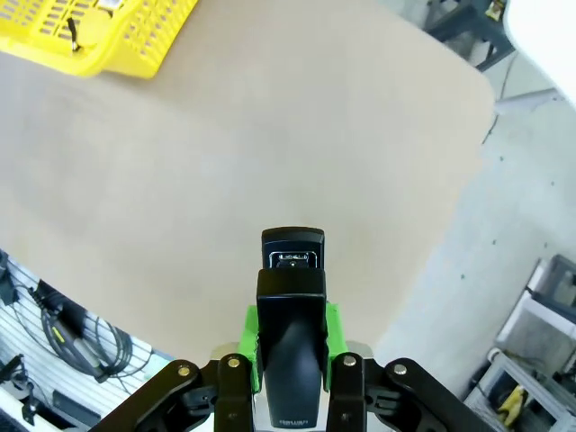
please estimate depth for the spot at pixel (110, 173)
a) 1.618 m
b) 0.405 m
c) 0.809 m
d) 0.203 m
b)
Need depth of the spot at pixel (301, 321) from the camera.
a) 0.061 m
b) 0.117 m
b)
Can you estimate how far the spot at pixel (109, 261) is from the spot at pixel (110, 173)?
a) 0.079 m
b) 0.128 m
b)
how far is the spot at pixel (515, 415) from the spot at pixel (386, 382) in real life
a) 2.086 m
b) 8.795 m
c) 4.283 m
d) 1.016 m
a)
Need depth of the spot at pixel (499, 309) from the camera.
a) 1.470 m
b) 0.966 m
a)
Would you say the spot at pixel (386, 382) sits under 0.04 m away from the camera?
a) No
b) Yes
a)
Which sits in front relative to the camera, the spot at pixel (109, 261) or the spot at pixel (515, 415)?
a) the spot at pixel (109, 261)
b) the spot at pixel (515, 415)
a)
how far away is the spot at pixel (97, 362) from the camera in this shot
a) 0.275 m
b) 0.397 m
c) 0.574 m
c)
